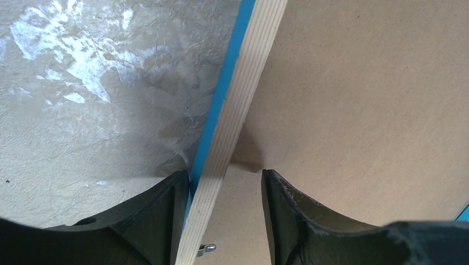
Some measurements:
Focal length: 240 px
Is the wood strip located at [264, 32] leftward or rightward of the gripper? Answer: right
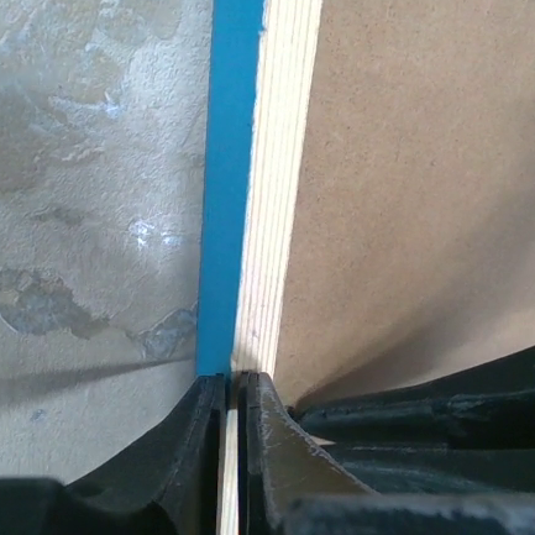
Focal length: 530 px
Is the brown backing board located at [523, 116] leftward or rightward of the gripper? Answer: right
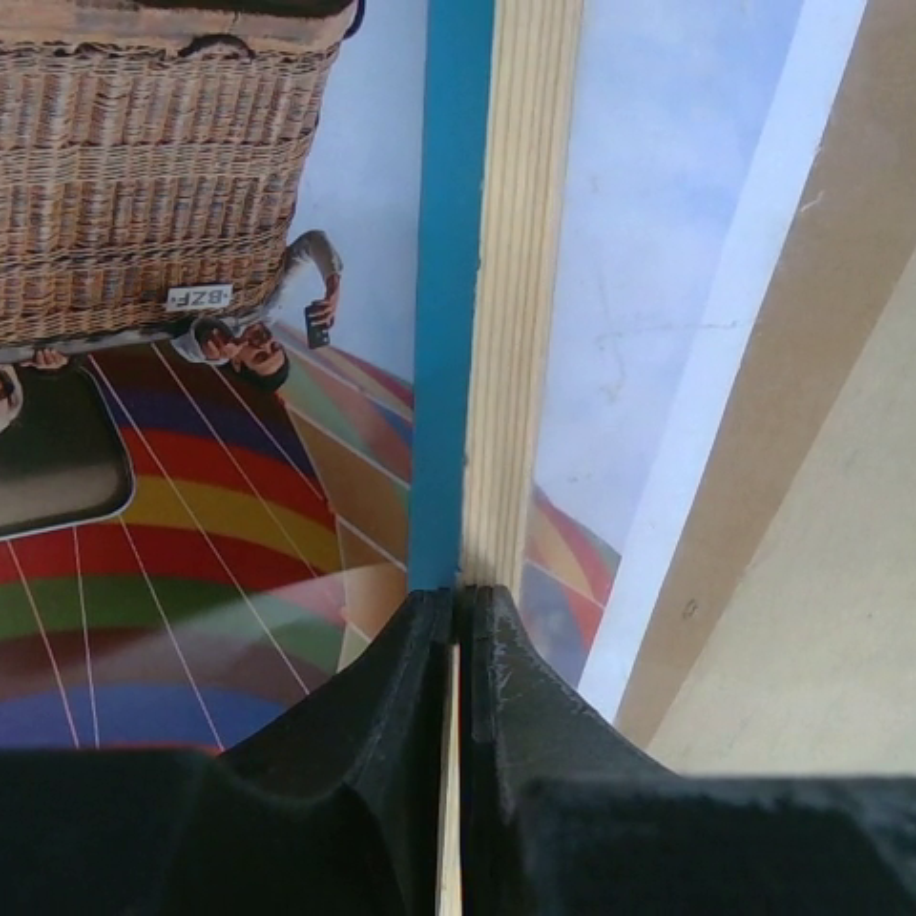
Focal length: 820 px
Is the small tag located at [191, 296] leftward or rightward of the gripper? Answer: left
